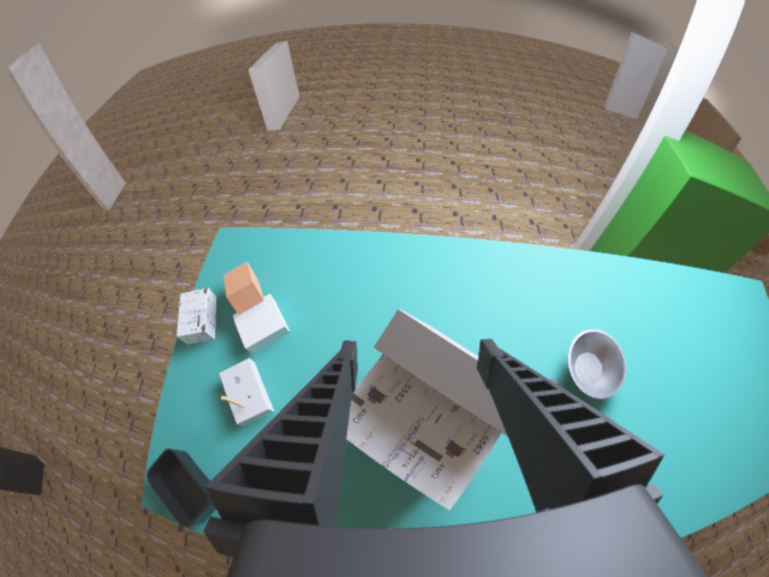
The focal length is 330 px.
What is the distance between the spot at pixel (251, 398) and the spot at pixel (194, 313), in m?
0.175m
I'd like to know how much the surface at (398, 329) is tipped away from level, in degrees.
22°
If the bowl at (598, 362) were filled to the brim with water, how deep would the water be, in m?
0.030m
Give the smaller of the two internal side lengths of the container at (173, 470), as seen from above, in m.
0.067m
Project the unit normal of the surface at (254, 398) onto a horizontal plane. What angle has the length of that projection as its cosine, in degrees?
89°
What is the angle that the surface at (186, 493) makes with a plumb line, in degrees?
90°
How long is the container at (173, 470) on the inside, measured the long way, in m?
0.100m
